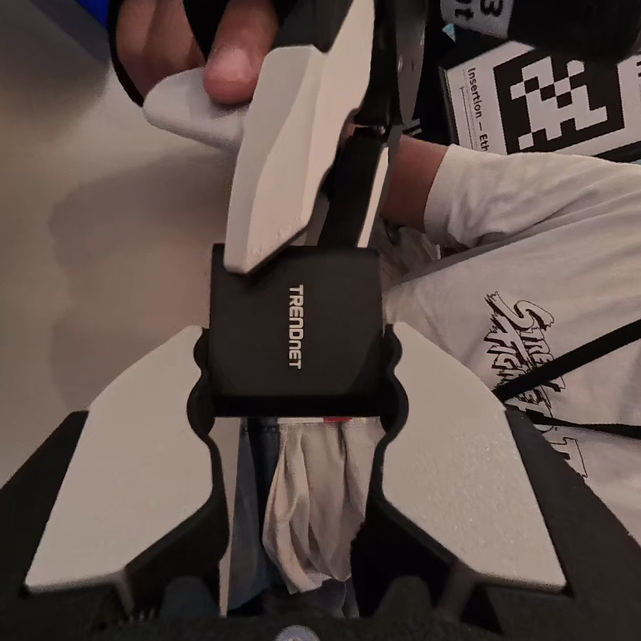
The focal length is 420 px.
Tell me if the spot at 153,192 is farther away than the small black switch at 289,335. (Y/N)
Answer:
Y
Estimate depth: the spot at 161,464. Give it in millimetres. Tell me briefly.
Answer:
74 mm or so.
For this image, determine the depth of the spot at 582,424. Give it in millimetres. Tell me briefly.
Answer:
Roughly 373 mm.
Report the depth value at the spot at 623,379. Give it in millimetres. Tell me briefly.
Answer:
Roughly 375 mm.
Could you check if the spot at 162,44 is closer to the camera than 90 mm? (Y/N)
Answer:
N
